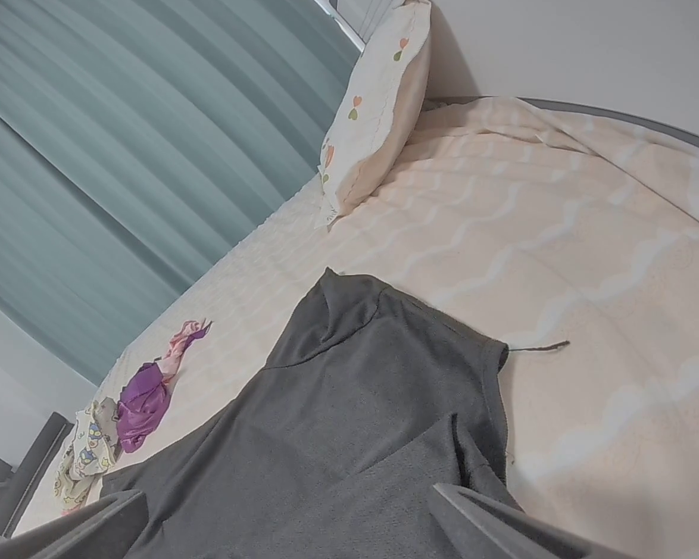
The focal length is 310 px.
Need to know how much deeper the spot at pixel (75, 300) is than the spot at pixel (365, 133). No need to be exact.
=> approx. 113 cm
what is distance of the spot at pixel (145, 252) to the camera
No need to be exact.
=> approx. 163 cm
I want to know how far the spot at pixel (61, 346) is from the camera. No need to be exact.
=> approx. 183 cm
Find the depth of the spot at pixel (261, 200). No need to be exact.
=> approx. 156 cm
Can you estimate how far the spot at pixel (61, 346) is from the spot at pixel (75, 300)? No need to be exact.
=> approx. 63 cm
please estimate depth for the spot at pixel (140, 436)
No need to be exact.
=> approx. 42 cm
